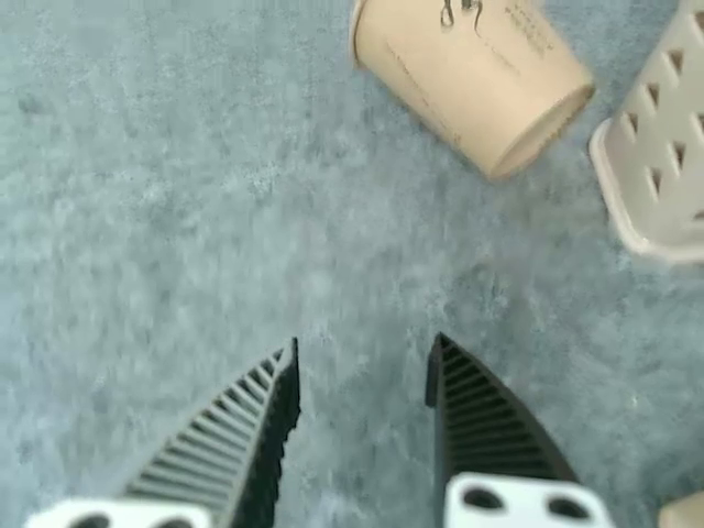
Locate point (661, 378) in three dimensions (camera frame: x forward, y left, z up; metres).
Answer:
(0.174, -0.109, -0.039)

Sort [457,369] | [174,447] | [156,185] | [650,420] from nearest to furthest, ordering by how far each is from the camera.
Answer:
[174,447] < [457,369] < [650,420] < [156,185]

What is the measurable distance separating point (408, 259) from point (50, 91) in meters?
0.192

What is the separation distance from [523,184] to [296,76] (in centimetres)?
11.3

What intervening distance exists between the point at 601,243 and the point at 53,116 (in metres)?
0.248

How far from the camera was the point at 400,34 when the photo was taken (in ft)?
0.589

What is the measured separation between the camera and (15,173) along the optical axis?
0.744 feet

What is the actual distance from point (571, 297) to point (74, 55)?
255 millimetres

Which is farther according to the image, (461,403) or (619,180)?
(619,180)

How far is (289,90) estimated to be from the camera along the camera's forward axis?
0.227 metres

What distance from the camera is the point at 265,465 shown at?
9.2cm

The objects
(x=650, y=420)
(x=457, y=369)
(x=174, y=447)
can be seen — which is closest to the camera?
(x=174, y=447)

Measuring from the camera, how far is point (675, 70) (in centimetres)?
15.4

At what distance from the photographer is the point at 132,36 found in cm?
24.6

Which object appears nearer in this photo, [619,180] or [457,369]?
[457,369]

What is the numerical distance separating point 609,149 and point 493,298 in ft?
0.246

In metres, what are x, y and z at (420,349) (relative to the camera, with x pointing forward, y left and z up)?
(0.184, -0.026, -0.031)

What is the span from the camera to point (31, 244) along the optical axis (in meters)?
0.213

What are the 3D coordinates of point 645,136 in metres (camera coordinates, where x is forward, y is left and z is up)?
(0.172, -0.102, 0.045)

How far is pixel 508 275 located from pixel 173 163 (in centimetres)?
15.0

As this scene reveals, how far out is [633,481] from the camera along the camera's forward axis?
0.540 feet

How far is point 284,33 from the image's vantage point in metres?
0.238

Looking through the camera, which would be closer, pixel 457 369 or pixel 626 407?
pixel 457 369
